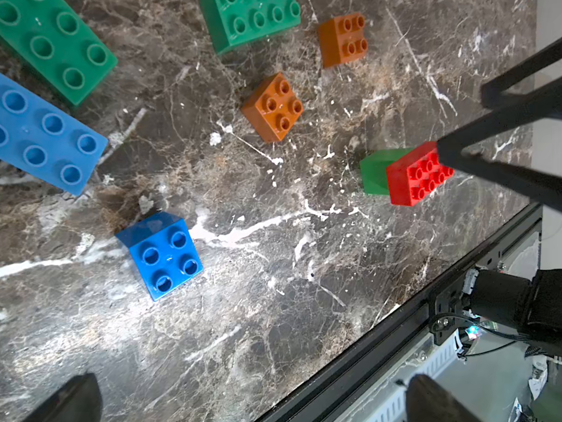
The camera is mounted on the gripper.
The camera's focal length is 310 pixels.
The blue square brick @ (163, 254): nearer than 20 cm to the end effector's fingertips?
yes
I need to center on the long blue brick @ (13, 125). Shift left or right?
Left!
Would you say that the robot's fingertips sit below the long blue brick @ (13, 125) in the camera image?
Yes.
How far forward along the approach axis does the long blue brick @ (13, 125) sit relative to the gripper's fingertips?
Close to 8.1 cm.
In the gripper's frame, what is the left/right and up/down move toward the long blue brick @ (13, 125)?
The gripper should go 10.6 cm to the left and 5.7 cm up.
